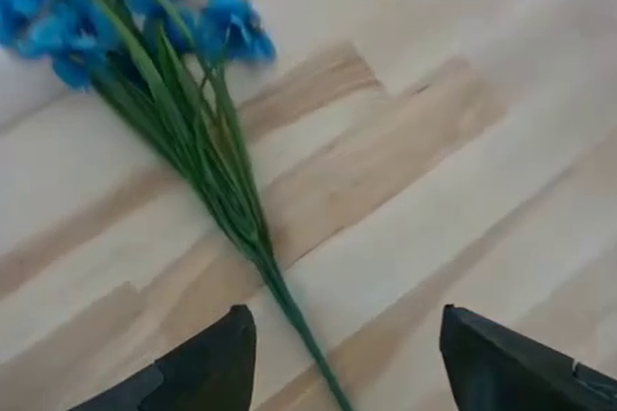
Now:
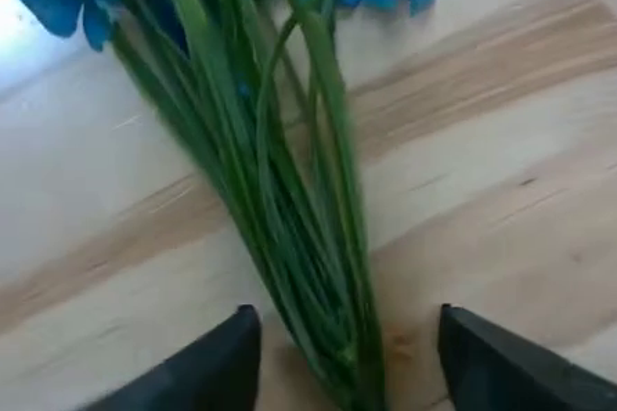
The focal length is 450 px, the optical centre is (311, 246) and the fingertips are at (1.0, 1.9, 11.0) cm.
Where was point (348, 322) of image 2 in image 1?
[251, 222]
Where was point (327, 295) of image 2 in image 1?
[239, 209]
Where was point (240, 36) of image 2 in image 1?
[176, 84]
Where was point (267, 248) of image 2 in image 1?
[206, 189]
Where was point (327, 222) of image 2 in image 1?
[234, 176]
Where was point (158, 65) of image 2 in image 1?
[128, 103]
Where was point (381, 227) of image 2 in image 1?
[261, 178]
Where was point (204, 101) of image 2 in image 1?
[163, 123]
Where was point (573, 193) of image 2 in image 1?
[352, 151]
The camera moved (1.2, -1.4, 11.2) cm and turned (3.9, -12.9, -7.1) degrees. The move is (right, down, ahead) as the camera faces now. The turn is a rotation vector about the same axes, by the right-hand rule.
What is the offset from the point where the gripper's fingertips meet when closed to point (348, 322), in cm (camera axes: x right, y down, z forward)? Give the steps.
Same point in image 1: (251, 222)
Lens distortion: small
With the camera's turn undone = (251, 222) rotated by (-3.9, 12.9, 7.1) degrees = (354, 252)
Shift in y = 252 - 322 = -70 px
Pixels from centre = 252 - 246 = 6 px
Depth = (focal length · move down - pixels from centre · move ahead) / shift = (450 · (-1.4) - 6 · 11.2) / (-70) = (-630 - 67.2) / (-70) = -697.2 / (-70) = 10.0 cm
Right of the camera = (x - centre x) · depth / focal length = (348 - 311) · 10.0 / 450 = 0.8 cm
Down from the camera = (y - centre y) · depth / focal length = (322 - 246) · 10.0 / 450 = 1.7 cm
Offset = (right, down, depth) - fingertips = (0.8, 1.7, 10.0) - (1.0, 1.9, 11.0) = (-0.2, -0.2, -1.0) cm
Is that point where the fingertips would close? yes
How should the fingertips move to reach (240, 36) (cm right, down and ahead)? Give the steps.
Same point in image 1: (176, 84)
Lens distortion: small
With the camera's turn undone = (176, 84) rotated by (-3.9, 12.9, 7.1) degrees = (300, 114)
Shift in y = 114 - 36 = 78 px
Pixels from centre = 114 - 246 = -132 px
Depth = (focal length · move down - pixels from centre · move ahead) / shift = (450 · (-1.4) - (-132) · 11.2) / 78 = (-630 - (-1478.4)) / 78 = 848.4 / 78 = 10.9 cm
Right of the camera = (x - centre x) · depth / focal length = (240 - 311) · 10.9 / 450 = -1.7 cm
Down from the camera = (y - centre y) · depth / focal length = (36 - 246) · 10.9 / 450 = -5.1 cm
Offset = (right, down, depth) - fingertips = (-1.7, -5.1, 10.9) - (1.0, 1.9, 11.0) = (-2.7, -7.0, -0.1) cm
Is that point where the fingertips would close? no
